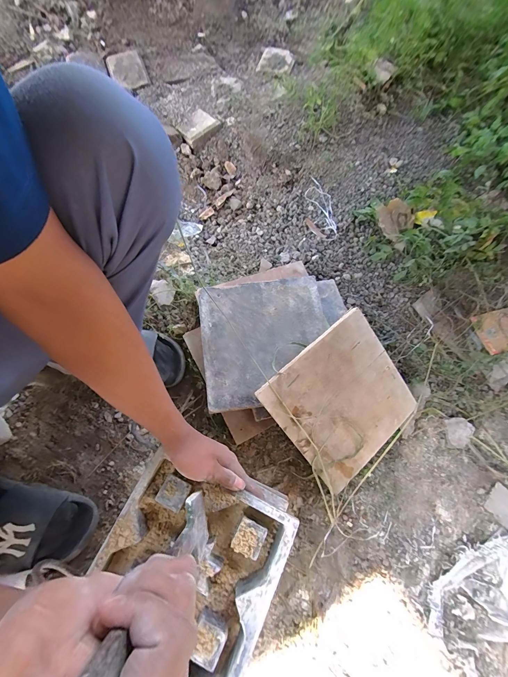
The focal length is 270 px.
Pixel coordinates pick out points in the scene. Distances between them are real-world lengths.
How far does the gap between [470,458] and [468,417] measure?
0.08m

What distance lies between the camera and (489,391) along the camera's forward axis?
0.57 m

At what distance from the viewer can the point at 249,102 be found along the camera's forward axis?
779 mm

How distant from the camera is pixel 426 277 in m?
0.62

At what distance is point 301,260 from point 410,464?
0.48 m

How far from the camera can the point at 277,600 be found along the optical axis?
0.45m

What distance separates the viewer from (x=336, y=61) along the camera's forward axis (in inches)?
33.67

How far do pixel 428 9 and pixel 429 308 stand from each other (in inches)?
27.98

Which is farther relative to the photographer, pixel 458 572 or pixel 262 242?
pixel 262 242

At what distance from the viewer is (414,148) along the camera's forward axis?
0.73 m

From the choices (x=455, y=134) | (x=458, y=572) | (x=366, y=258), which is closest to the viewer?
(x=458, y=572)

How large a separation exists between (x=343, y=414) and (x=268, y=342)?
0.19 metres

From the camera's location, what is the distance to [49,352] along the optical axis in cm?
25.2

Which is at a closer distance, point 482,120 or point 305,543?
point 305,543

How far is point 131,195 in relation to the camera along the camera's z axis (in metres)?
0.23

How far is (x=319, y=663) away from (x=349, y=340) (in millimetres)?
514

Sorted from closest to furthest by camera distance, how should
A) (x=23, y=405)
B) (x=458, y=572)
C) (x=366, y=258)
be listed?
1. (x=458, y=572)
2. (x=23, y=405)
3. (x=366, y=258)

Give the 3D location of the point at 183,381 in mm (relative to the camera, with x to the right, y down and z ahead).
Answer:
(-149, 91, 575)

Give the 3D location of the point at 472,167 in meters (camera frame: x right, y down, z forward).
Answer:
(0.556, -0.435, 0.694)

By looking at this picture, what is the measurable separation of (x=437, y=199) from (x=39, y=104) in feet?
2.57

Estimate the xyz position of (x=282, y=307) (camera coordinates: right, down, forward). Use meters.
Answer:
(0.058, -0.063, 0.549)

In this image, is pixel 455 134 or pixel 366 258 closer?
pixel 366 258

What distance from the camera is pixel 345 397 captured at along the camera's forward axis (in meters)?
0.49
